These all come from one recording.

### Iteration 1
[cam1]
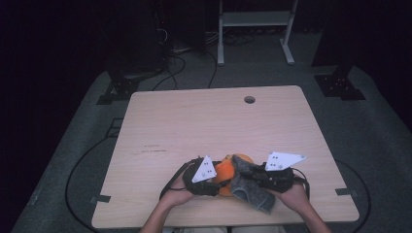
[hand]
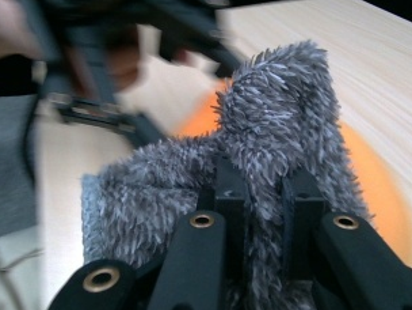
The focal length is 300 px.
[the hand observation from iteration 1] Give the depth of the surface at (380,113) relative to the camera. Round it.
approximately 31 cm
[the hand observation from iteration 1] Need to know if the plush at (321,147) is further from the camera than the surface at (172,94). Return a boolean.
false

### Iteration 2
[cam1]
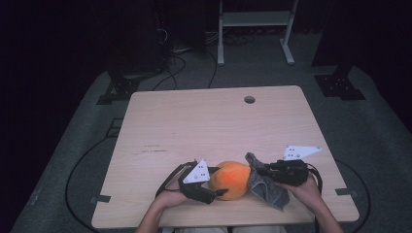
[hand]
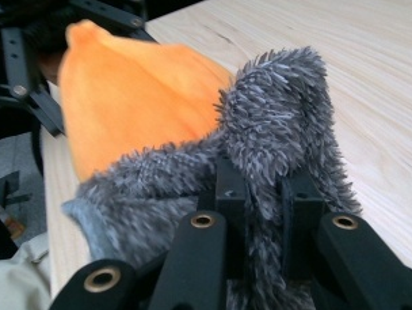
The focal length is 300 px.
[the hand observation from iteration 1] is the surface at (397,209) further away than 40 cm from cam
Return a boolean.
false
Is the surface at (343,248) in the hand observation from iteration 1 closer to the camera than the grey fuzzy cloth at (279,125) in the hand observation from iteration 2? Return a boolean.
true
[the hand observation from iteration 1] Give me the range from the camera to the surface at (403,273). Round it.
approximately 5 cm
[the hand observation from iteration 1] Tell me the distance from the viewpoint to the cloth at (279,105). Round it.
approximately 9 cm
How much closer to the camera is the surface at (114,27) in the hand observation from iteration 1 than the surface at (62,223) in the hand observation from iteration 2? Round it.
8 cm
